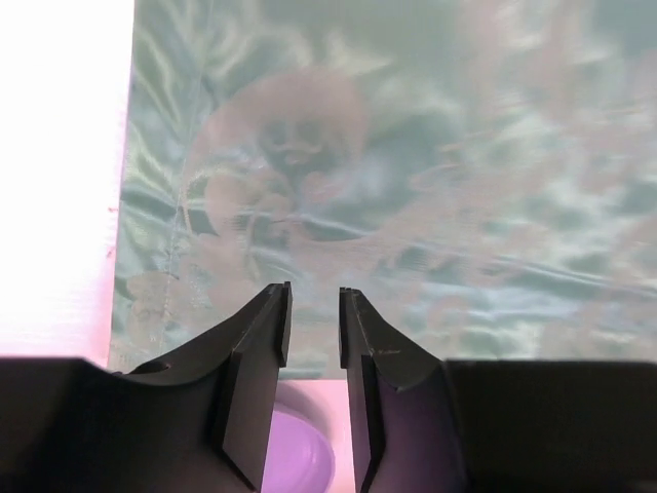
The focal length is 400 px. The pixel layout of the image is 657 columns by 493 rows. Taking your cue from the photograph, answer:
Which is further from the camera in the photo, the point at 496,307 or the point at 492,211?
the point at 496,307

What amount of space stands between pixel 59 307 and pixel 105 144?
10.0 centimetres

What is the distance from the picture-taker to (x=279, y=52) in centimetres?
18.9

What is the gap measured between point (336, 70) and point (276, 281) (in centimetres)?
12.6

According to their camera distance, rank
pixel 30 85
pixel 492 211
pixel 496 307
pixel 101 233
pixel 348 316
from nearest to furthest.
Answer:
pixel 348 316 < pixel 30 85 < pixel 101 233 < pixel 492 211 < pixel 496 307

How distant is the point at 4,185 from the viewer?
7.40 inches

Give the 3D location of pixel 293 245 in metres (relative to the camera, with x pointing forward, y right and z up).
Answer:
(0.243, -0.021, 0.003)

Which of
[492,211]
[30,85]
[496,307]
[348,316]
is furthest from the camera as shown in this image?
[496,307]

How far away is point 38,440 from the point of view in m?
0.03

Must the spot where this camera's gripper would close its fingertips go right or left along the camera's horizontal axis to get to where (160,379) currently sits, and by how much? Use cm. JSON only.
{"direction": "left", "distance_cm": 2.1}

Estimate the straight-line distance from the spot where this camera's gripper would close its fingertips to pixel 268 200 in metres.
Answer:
0.09

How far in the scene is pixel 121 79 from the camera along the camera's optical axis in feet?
0.59

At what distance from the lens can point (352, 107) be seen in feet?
0.69

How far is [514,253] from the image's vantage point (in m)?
0.29

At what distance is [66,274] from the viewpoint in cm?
21.6

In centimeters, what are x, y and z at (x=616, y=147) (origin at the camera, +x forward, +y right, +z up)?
(27.2, 19.6, 7.0)

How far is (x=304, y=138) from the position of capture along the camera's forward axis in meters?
0.21

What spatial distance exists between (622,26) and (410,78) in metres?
0.13

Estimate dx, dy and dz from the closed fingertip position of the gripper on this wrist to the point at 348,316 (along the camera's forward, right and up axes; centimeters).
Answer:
(-3.0, 1.2, -0.3)

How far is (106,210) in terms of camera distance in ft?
0.67

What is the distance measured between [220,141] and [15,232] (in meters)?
0.11

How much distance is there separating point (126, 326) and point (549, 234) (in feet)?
0.96

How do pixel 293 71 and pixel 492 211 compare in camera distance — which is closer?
pixel 293 71

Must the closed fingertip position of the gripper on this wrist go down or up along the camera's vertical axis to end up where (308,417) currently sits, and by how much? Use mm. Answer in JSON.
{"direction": "down", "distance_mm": 121}

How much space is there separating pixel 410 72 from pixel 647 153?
0.645ft

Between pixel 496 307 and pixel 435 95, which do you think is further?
pixel 496 307

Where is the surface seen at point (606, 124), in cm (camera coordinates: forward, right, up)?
(26.0, 18.1, 8.2)
